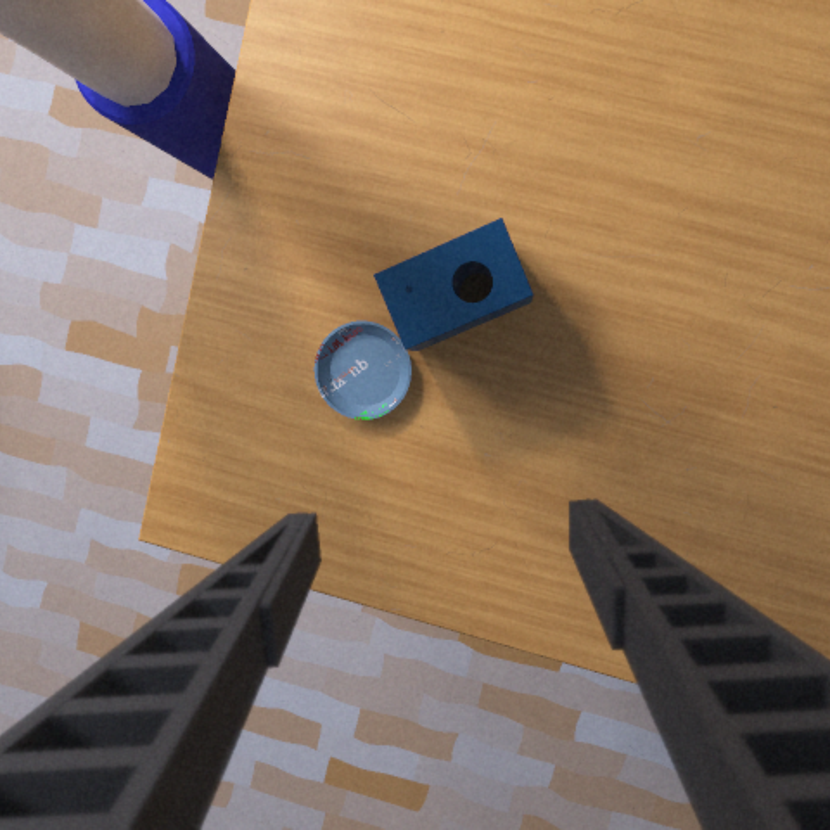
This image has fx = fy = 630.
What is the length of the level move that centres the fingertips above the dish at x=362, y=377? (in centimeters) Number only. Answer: 9.7
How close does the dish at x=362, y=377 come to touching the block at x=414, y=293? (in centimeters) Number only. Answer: 0.6
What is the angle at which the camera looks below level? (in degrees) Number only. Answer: 80
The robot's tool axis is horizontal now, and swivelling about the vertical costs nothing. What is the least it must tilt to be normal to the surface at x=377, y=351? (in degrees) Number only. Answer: 90
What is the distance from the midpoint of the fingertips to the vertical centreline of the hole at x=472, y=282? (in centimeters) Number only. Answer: 8.9
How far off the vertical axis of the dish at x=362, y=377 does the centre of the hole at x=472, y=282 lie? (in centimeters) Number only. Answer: 9.9
